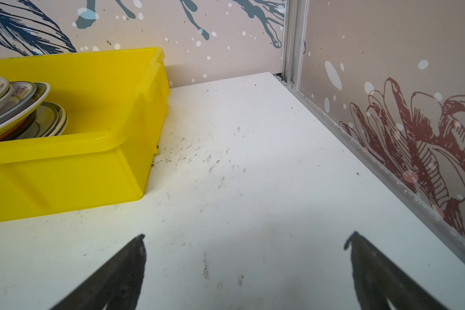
Only counting the approach direction, the yellow bin located at (84, 169) is forward of the fingertip plane by 93 mm.
The horizontal offset in the image from the tool tip to the yellow bin located at (84, 169) is 155 mm left.
